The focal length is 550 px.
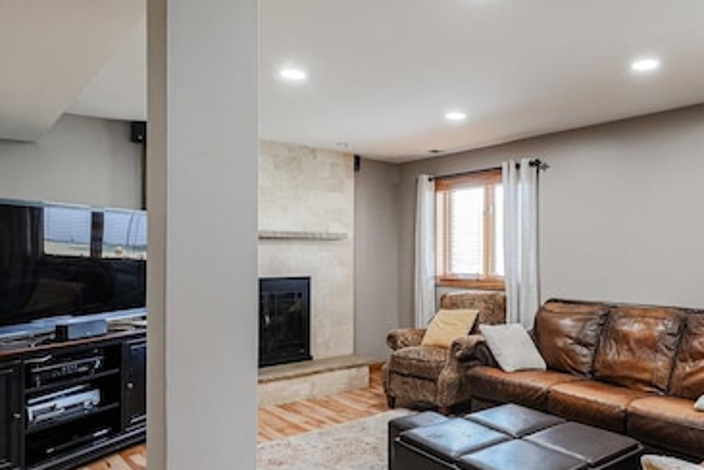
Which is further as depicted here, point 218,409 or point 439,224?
point 439,224

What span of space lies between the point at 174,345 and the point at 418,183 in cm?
513

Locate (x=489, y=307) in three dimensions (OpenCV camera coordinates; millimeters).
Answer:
(1347, 700, 5126)

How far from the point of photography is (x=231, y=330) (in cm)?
128

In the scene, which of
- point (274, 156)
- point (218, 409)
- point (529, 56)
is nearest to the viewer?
point (218, 409)

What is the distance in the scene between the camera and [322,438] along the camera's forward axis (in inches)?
161

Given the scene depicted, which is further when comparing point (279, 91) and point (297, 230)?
point (297, 230)

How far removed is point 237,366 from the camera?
1282 millimetres

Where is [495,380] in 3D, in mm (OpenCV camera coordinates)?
(1071, 1077, 3898)

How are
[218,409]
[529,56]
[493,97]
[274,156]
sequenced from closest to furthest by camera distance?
[218,409] → [529,56] → [493,97] → [274,156]

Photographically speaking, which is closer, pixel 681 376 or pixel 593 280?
pixel 681 376

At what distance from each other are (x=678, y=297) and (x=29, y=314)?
14.2 feet

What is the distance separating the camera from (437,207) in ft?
20.0

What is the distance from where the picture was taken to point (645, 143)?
13.0 feet

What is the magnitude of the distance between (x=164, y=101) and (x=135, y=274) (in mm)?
3297

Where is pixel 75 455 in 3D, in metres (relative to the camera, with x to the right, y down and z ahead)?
(-1.65, 1.37, 3.74)

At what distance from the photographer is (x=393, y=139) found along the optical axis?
5.21m

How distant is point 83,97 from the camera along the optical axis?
4.11 m

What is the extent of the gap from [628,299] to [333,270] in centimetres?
306

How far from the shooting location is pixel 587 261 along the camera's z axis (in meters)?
4.38

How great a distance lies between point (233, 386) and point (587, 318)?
3475mm

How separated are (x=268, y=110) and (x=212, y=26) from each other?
3.05 m

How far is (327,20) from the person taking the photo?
2.59 m
